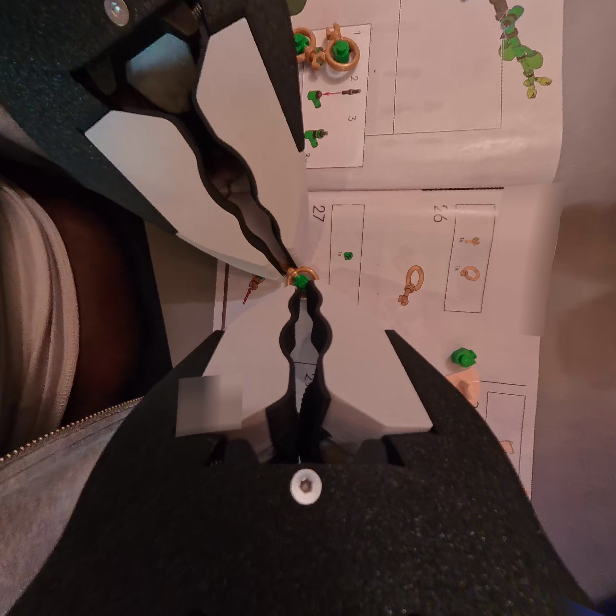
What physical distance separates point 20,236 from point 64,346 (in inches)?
2.89

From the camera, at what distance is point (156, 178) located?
0.321 ft

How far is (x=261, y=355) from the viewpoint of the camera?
8.4 centimetres

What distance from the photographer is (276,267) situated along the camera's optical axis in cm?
13.5

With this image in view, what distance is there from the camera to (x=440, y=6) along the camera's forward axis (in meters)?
0.136

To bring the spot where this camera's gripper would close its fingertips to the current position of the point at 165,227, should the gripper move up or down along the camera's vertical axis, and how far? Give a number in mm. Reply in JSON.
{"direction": "up", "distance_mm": 23}

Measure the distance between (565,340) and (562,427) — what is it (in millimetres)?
43

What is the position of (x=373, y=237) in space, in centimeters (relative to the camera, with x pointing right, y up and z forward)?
(3.6, 3.9, 14.2)

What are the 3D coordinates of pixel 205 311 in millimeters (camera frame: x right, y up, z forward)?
(-63, -2, 158)

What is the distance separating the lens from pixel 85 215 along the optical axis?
205mm

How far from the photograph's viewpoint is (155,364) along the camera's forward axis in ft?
0.753

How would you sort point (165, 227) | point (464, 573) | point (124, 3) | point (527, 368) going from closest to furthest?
point (464, 573) < point (124, 3) < point (165, 227) < point (527, 368)

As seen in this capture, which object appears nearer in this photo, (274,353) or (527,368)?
(274,353)

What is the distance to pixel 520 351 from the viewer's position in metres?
0.131

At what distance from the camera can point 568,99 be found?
12.6cm

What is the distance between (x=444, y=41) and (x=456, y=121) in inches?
1.69

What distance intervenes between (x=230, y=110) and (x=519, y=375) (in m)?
0.176

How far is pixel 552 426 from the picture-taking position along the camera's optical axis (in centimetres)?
12.9

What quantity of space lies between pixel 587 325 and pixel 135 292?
0.968 ft

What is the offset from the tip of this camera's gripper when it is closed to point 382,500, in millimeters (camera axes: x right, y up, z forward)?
(15, -46, -96)

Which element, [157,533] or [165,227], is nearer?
[157,533]

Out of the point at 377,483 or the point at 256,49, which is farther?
the point at 256,49

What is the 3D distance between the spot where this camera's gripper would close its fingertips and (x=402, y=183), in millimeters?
78

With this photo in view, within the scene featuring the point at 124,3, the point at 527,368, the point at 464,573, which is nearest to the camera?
the point at 464,573

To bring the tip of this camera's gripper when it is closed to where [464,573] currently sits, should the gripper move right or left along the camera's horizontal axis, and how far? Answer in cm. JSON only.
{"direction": "right", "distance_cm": 2.5}

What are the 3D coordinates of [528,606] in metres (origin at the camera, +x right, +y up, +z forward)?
(0.032, -0.043, 0.037)

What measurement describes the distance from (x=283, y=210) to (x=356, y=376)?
0.079m
